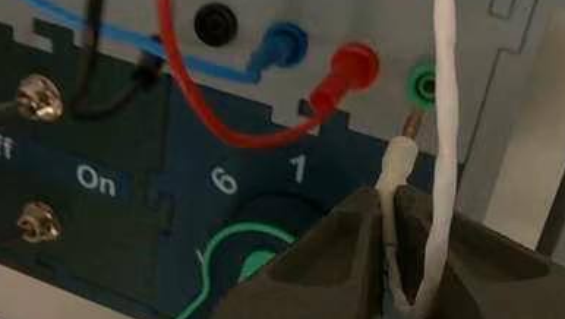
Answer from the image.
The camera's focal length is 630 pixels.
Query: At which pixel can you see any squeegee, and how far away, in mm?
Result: The camera can't see the squeegee from here.
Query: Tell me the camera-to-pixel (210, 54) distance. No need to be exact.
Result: 200 millimetres or so.
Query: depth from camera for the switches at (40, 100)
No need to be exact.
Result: 233 millimetres from the camera.
